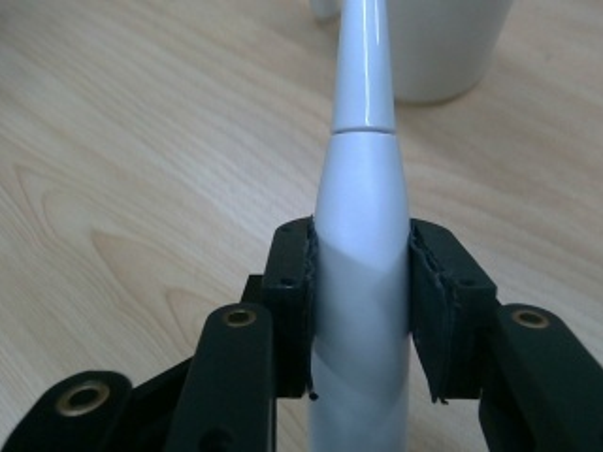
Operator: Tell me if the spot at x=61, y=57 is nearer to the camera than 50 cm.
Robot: Yes
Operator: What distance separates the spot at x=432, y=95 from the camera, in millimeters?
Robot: Depth: 203 mm.
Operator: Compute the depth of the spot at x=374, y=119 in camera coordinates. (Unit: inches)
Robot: Estimated at 3.6 in.
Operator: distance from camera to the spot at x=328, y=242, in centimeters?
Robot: The camera is 9.4 cm from the spot at x=328, y=242.
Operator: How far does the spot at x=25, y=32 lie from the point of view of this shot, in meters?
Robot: About 0.287 m.
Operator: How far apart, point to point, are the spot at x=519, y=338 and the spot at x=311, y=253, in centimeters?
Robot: Somewhere around 4.5 cm.
